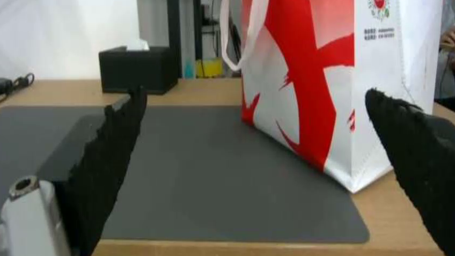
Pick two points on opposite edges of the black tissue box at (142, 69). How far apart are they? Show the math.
True size: about 22.8 cm
Opposite edges: (100, 69), (178, 70)
Apparent size = sqrt((178 - 100)^2 + (70 - 69)^2) = 78 px
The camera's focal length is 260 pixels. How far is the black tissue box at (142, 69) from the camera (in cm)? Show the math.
Depth = focal length * true size / apparent size = 260 * 22.8 / 78 = 76.0 cm
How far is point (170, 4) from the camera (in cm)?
102.3
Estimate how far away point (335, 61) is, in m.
0.336
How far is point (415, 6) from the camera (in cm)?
36.6
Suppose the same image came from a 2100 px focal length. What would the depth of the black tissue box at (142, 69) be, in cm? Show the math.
Depth = focal length * true size / apparent size = 2100 * 22.8 / 78 = 613.8 cm
